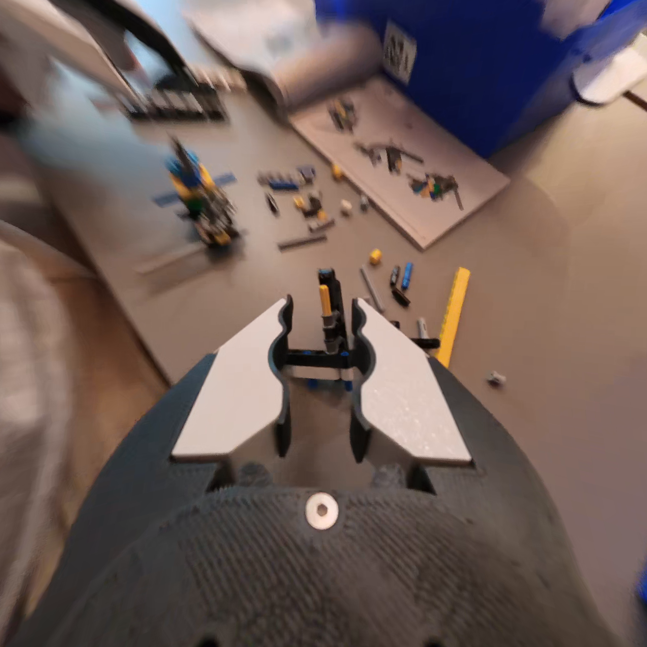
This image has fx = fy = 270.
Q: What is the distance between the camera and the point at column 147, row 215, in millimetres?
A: 205 millimetres
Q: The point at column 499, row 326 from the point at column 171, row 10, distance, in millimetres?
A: 470 millimetres
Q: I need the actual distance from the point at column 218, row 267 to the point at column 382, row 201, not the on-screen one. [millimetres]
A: 145 millimetres
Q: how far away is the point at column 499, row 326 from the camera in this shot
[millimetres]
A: 202 millimetres
